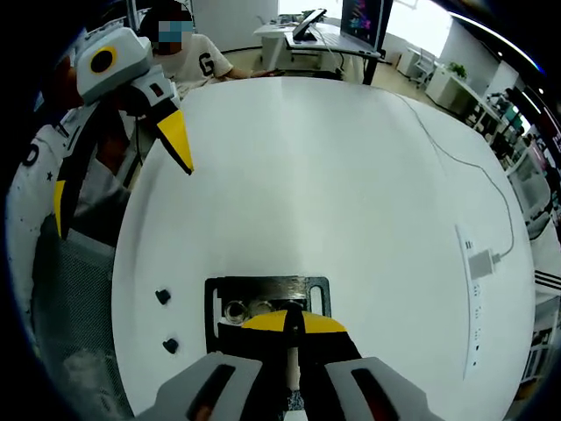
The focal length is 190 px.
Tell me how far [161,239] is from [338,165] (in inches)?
10.91

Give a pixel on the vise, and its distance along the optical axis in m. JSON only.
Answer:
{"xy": [264, 288], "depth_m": 0.154}

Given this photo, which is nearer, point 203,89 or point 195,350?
point 195,350

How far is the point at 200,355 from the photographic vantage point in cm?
15.7

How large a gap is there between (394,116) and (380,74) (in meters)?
3.147

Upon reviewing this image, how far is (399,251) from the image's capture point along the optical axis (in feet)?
0.700

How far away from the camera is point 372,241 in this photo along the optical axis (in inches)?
8.58

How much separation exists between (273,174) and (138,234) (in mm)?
224

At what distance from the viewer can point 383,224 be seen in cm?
22.8

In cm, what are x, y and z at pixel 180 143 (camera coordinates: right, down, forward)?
(-7.3, -5.3, 10.2)

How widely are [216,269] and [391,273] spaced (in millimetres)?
212

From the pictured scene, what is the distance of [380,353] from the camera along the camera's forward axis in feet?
0.530

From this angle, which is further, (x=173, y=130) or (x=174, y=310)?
(x=174, y=310)

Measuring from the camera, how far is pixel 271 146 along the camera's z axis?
0.909 feet

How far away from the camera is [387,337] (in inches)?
6.67

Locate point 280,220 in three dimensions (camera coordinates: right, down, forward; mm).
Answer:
(-9, -2, 227)

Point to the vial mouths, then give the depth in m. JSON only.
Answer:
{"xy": [235, 309], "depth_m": 0.142}

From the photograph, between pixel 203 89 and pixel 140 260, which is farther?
pixel 203 89

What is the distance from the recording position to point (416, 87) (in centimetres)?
215.8
